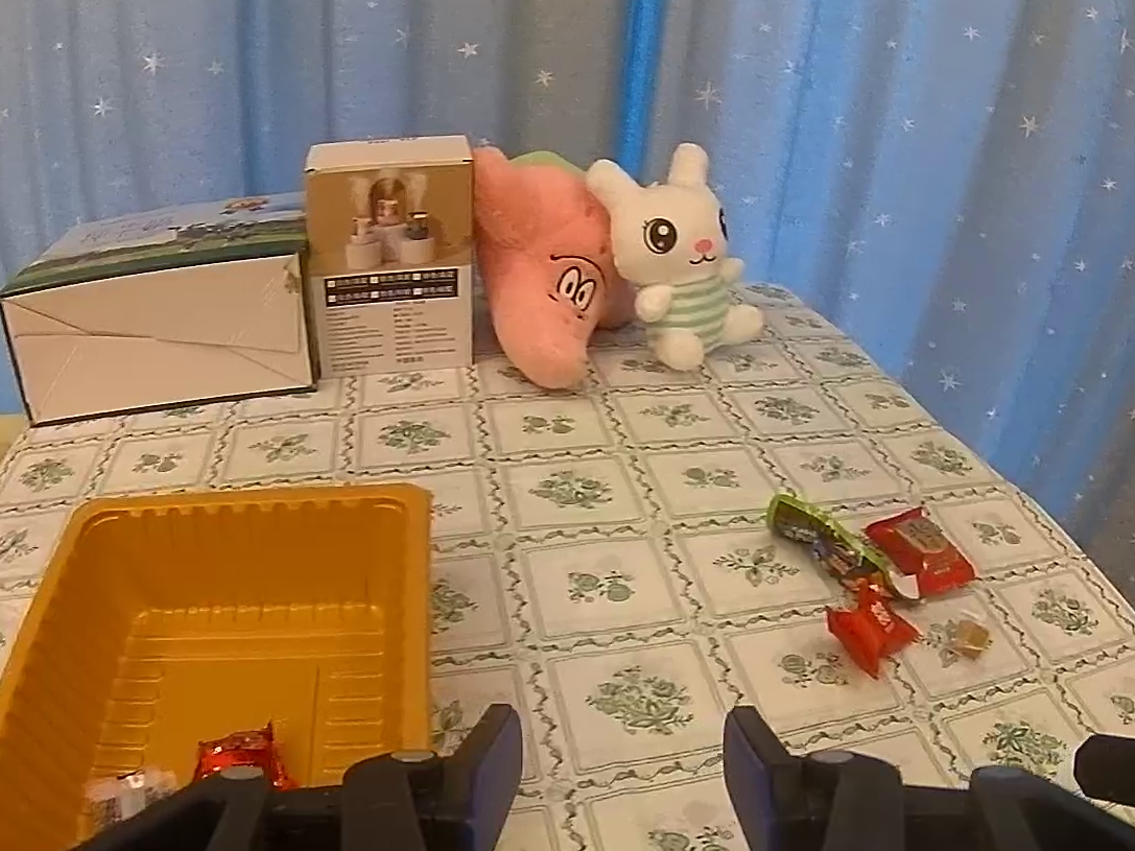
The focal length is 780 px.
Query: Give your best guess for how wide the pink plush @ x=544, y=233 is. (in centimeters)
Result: My estimate is 11 centimeters.
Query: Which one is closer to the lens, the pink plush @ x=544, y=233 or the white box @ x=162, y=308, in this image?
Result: The white box.
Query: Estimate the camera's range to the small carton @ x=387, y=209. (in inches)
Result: That's 22 inches.
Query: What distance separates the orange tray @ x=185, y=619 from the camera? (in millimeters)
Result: It's roughly 404 millimeters from the lens.
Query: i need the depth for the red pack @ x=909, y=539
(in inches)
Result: Its depth is about 19 inches.
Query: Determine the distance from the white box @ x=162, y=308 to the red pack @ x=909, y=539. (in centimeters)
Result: About 58 centimeters.
